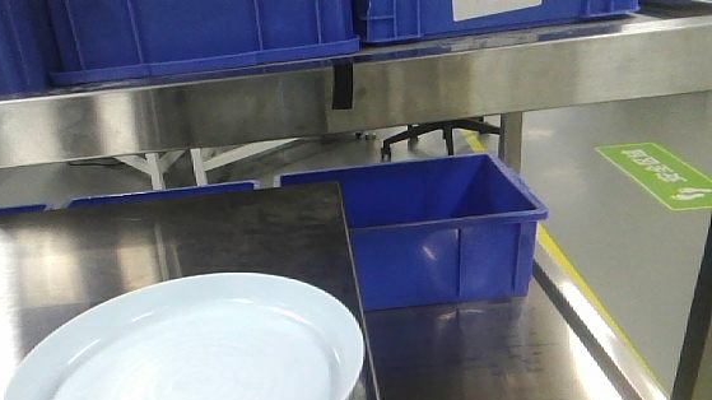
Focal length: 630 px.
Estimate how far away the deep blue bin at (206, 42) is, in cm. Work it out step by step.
Actual size ≈ 31.5 cm
Endpoints: (59, 42), (358, 42)
Size in pixels = 358 - 59 = 299 px
Distance = focal length * actual size / size in pixels = 630 * 31.5 / 299 = 66.4 cm
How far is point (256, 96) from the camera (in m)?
0.57
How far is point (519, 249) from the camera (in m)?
1.15
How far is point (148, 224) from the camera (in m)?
0.56
